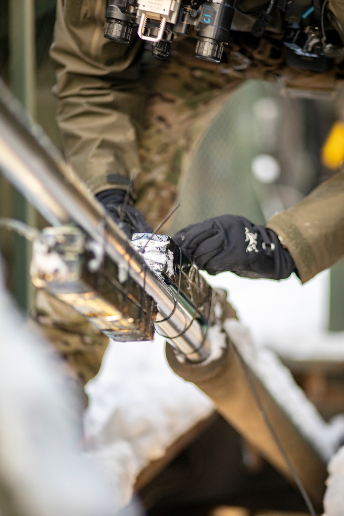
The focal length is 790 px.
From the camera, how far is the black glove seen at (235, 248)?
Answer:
123.4 centimeters
